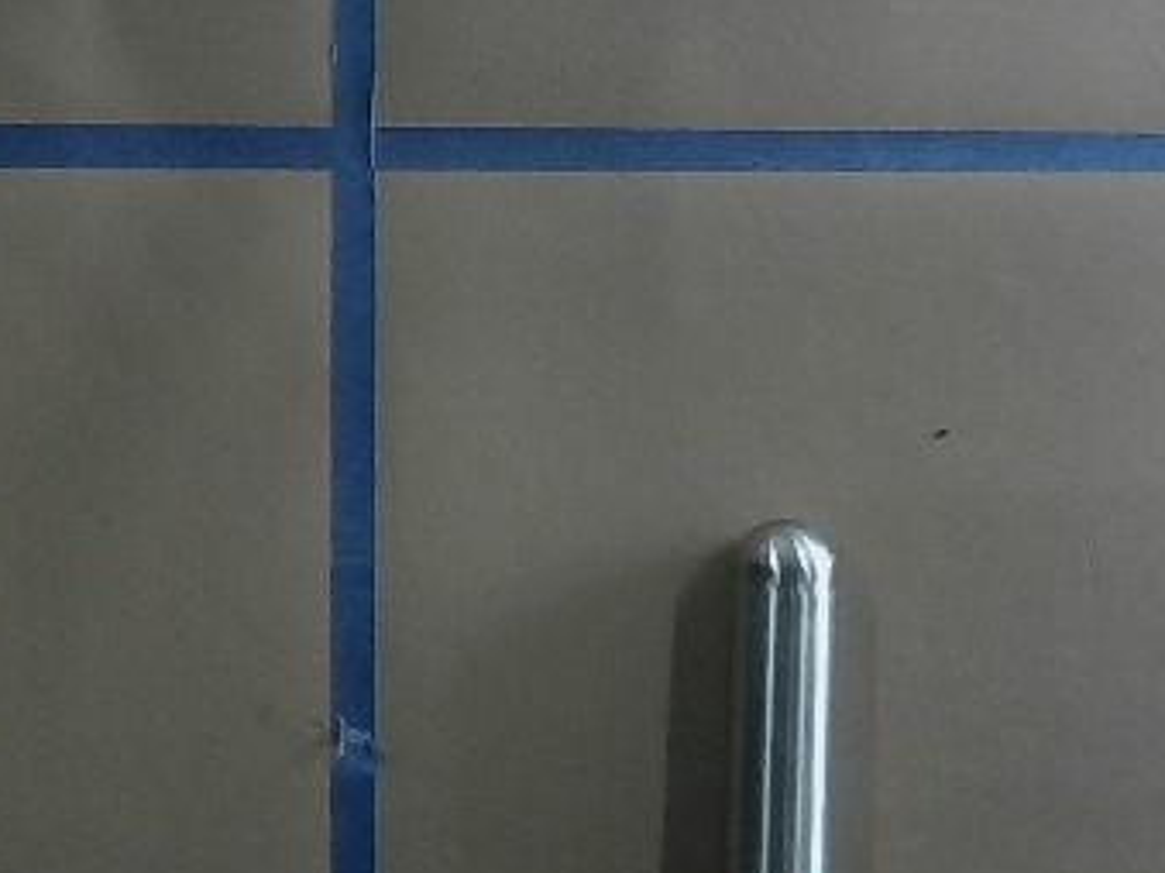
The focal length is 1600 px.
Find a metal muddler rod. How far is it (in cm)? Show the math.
Position in the image: (781, 709)
Opposite edges: (735, 778), (824, 779)
Span in the image = sqrt((824 - 735)^2 + (779 - 778)^2) = 89 px
Actual span ≈ 2.0 cm
Depth = focal length * actual span / span in the image = 1600 * 2.0 / 89 = 36.0 cm
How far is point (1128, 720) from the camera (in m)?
0.384
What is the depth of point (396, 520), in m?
0.360
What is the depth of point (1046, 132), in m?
0.382
